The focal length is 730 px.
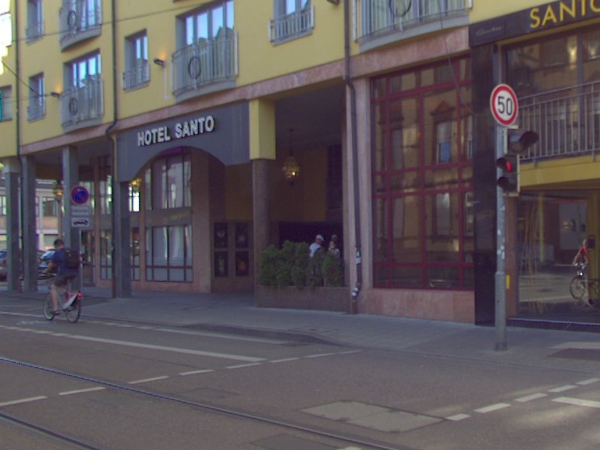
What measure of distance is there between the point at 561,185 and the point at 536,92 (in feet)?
5.39

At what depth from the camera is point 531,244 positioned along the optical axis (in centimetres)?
1260

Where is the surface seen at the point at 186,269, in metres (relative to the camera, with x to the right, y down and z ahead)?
(-3.76, 1.50, 25.45)

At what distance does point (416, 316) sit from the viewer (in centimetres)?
1390

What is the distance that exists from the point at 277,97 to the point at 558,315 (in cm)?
859

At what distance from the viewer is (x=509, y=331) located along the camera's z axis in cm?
1197

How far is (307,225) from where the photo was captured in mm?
29804

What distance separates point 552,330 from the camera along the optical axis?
37.8 feet

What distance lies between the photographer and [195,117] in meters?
19.8

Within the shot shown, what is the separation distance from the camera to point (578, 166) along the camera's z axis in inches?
425

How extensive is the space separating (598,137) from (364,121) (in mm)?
5096

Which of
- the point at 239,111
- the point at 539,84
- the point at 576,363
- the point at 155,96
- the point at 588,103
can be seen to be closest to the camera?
the point at 576,363

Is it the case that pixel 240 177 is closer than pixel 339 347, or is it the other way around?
pixel 339 347

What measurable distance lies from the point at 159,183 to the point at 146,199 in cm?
110

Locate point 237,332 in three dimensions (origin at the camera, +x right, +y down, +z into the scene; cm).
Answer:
(-114, 198, 1399)

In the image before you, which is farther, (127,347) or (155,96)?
(155,96)

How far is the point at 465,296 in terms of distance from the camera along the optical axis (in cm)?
1299

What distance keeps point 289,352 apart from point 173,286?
15.6 meters

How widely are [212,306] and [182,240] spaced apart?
6921 mm

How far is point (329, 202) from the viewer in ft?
85.1

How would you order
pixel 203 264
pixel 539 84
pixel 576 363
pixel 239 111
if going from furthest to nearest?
1. pixel 203 264
2. pixel 239 111
3. pixel 539 84
4. pixel 576 363

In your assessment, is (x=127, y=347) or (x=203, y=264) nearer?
(x=127, y=347)

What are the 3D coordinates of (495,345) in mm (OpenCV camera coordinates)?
(2969, 1784, 10728)
